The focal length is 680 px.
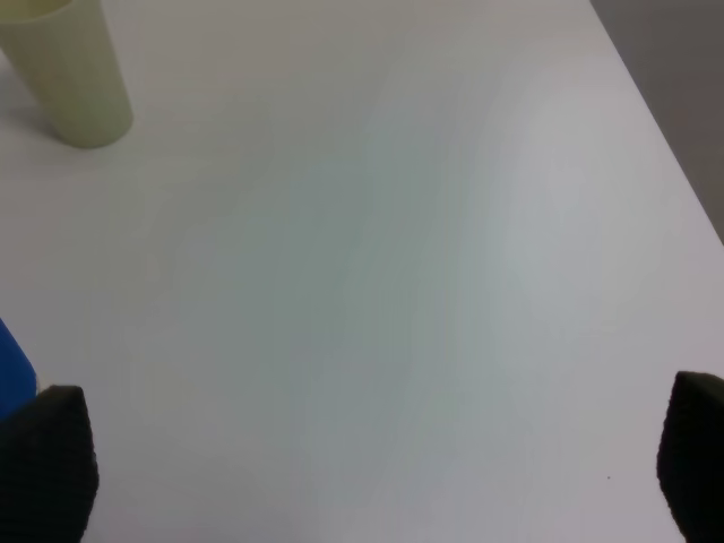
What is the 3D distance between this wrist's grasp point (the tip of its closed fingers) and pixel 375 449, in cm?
21.5

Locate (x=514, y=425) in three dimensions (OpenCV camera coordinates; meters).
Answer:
(0.075, 0.073, 0.334)

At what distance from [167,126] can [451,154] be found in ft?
0.645

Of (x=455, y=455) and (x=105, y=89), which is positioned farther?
(x=105, y=89)

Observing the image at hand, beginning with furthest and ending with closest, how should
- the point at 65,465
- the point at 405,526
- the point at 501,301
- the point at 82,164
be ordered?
the point at 82,164 → the point at 501,301 → the point at 405,526 → the point at 65,465

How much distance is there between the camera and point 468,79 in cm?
49.9

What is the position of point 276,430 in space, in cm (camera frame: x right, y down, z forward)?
(-4.1, 7.6, 33.5)

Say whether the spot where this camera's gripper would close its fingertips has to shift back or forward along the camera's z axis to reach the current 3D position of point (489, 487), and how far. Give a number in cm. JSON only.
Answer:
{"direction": "forward", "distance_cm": 19.6}

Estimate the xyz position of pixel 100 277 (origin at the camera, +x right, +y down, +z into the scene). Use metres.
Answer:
(-0.149, 0.001, 0.395)

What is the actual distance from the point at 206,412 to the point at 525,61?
34.6 cm

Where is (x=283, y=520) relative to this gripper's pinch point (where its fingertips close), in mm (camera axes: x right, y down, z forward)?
(-39, 80, 189)

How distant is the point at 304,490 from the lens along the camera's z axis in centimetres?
31.7

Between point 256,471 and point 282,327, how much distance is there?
8.0cm

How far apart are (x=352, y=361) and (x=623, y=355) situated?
5.55 inches

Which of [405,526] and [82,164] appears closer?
[405,526]

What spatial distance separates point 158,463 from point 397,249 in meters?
0.175

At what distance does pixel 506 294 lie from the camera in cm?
38.2

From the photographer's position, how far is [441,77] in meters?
0.501

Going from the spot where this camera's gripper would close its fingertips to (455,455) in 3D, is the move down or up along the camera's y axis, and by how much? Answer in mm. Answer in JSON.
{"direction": "down", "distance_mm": 55}

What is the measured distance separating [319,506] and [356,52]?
0.347 metres

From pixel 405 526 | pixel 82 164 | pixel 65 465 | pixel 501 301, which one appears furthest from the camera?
pixel 82 164

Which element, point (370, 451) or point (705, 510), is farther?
point (370, 451)

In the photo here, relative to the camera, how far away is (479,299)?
380 millimetres

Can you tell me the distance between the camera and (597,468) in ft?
1.051

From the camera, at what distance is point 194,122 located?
1.564 ft

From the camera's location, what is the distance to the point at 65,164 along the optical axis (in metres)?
0.453

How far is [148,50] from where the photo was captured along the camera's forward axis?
1.741ft
